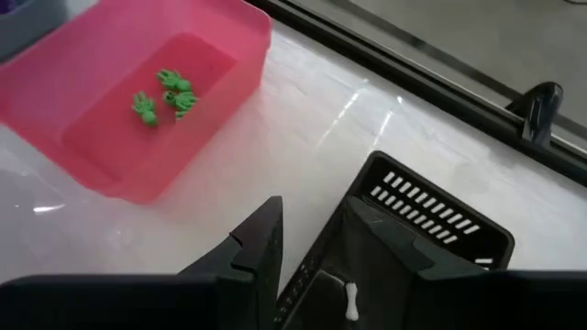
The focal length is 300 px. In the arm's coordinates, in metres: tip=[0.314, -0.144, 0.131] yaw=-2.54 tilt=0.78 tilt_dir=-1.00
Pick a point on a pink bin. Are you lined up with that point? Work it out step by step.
Pink bin: at (71, 81)
Where the gripper would land, going straight down: (299, 257)
Gap right in the image ≈ -0.190 m
Gap up in the image ≈ 0.133 m
Image right, in the arm's axes = (cos(yaw), sin(yaw)) = (cos(-2.54), sin(-2.54)) = (-0.824, -0.566)
Image up, in the arm's axes = (-sin(yaw), cos(yaw)) = (0.566, -0.824)
Move = gap right × image right + gap up × image up = -0.190 × (-0.824, -0.566) + 0.133 × (0.566, -0.824) = (0.232, -0.002) m
Target = tip + move = (0.314, -0.144) + (0.232, -0.002) = (0.546, -0.146) m
Length of the move = √(0.232² + (-0.002)²) = 0.232 m
Lined up (within 0.02 m)? 0.232 ≥ 0.02, so no
